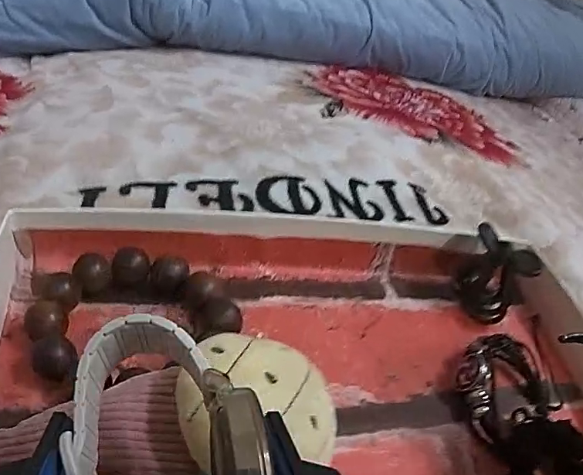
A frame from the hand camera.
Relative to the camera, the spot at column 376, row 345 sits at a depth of 9.3 inches.
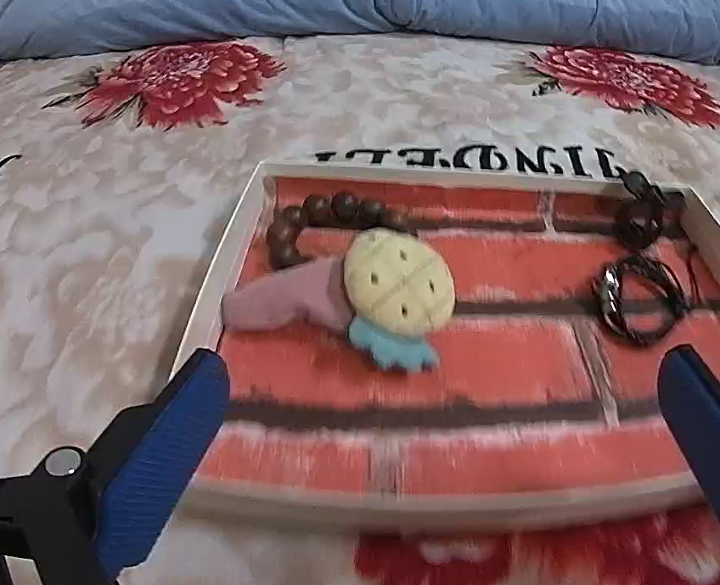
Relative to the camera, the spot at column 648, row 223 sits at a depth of 12.7 inches.
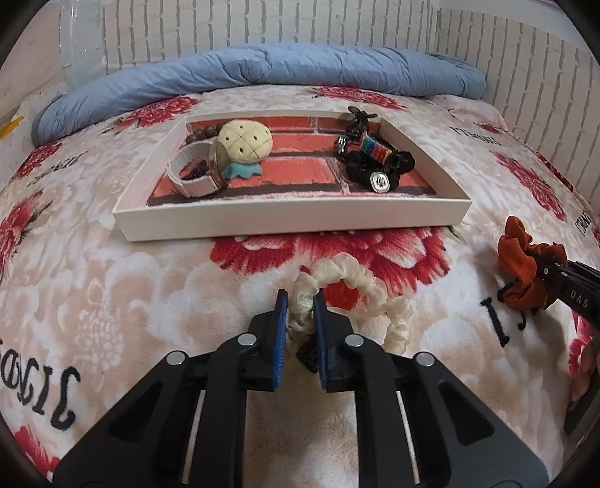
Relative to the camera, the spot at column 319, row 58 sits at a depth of 23.7 inches.
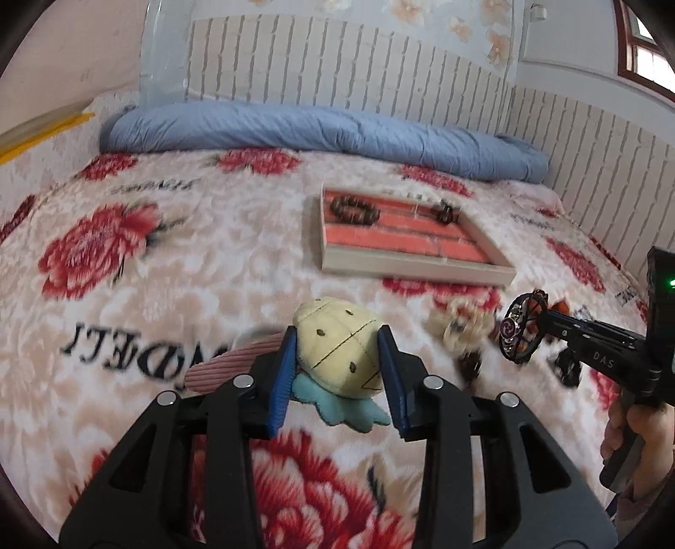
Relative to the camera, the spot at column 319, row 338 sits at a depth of 4.4 inches.
